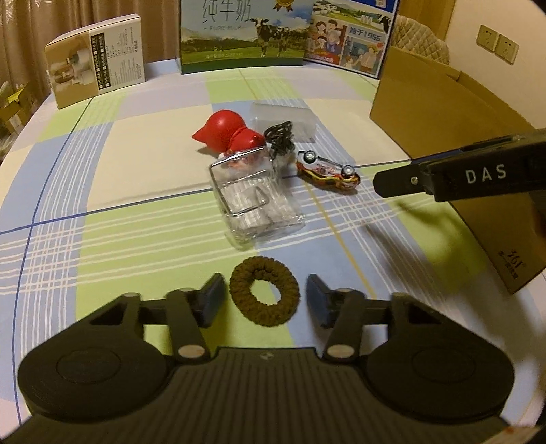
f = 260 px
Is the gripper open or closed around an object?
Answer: It is open.
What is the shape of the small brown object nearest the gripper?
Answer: A ring with a hole in the centre.
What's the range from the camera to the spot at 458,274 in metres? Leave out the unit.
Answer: 0.190
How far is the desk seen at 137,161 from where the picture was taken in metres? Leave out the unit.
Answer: 0.246
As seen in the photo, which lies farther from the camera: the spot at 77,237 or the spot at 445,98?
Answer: spot at 445,98
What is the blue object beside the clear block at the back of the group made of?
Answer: The object beside the clear block is red, not blue.
